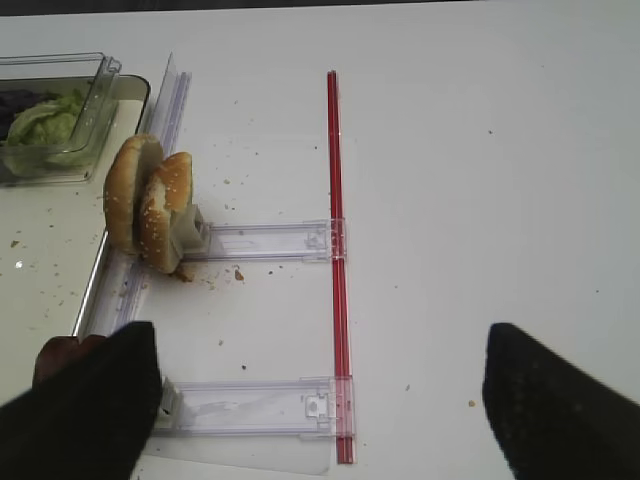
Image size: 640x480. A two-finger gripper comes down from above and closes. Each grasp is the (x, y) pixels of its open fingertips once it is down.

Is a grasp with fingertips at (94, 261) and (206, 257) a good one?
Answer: No

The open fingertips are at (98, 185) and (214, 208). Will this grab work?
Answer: Yes

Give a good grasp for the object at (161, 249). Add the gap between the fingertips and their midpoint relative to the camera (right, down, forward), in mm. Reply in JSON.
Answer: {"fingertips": [[85, 212], [213, 183]], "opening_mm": 88, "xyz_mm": [-122, -19, 347]}

